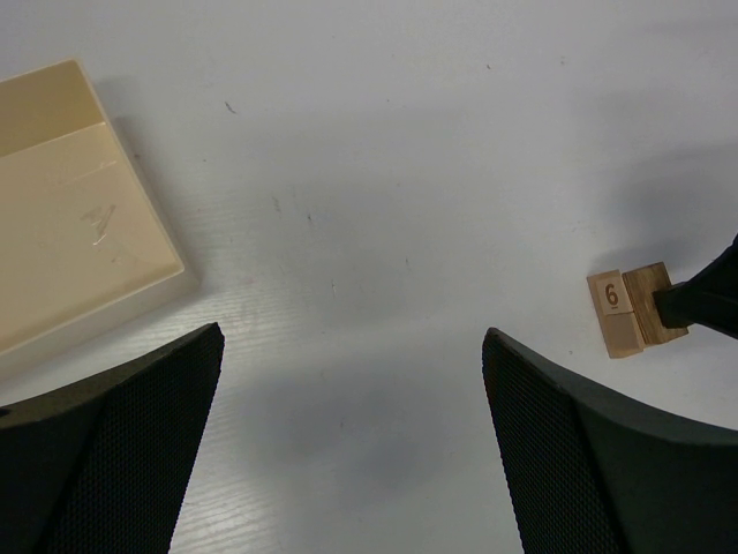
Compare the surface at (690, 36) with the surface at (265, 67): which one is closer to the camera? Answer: surface at (265, 67)
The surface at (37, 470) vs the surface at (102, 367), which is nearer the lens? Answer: surface at (37, 470)
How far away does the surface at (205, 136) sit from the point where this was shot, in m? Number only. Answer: 0.352
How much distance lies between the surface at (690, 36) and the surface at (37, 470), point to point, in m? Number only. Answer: 0.637
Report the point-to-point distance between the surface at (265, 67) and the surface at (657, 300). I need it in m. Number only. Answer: 0.362
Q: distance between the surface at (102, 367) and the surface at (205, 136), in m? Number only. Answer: 0.187
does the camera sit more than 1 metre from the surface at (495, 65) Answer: no
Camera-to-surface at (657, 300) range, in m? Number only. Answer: 0.342
